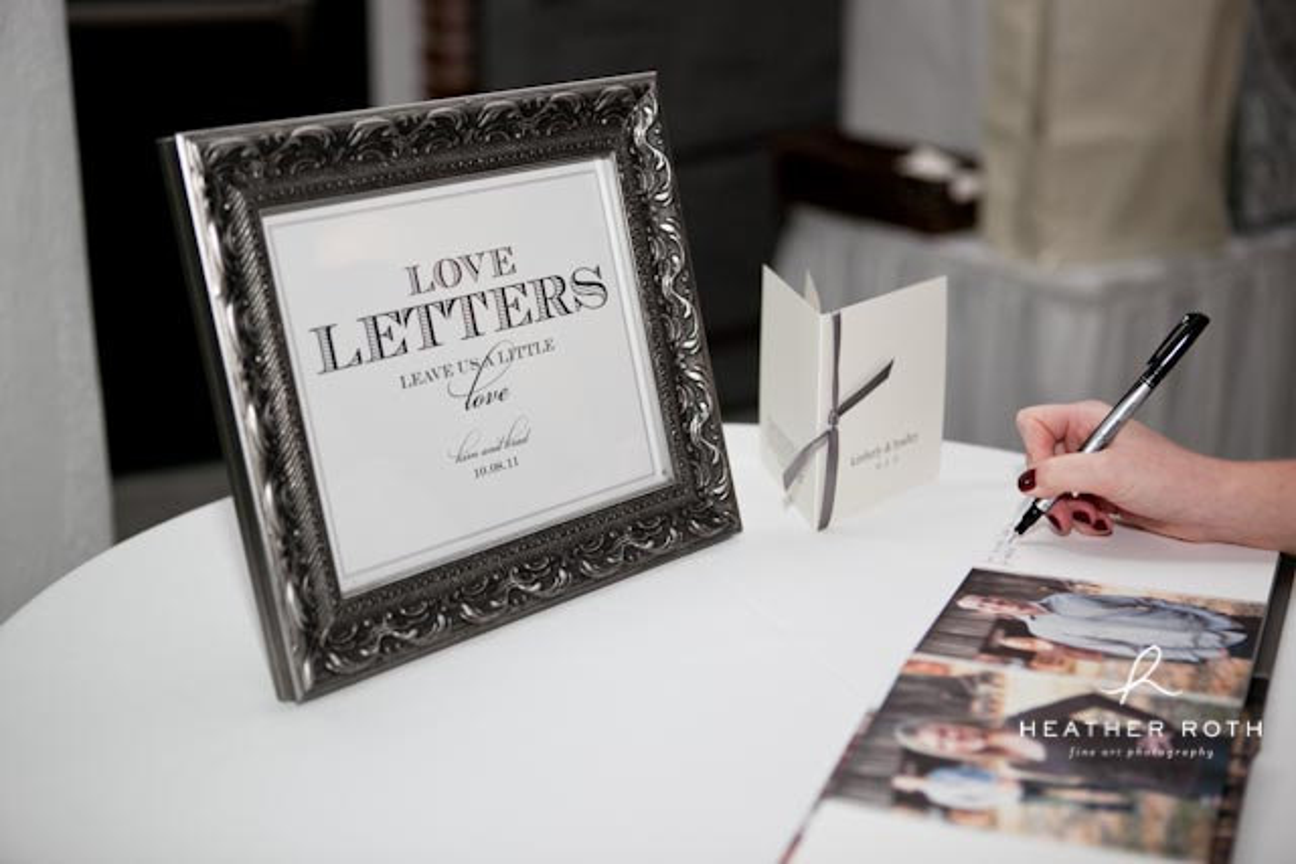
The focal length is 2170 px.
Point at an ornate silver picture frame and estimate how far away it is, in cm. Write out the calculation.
Position in the image: (448, 361)
Edges: (424, 652), (466, 100)
Size in the image = sqrt((466 - 424)^2 + (652 - 100)^2) = 554 px
Actual size ≈ 29.5 cm
Depth = focal length * actual size / size in the image = 2170 * 29.5 / 554 = 115.6 cm
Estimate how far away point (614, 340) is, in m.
1.22
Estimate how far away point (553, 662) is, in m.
1.13
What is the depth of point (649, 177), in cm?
122.9
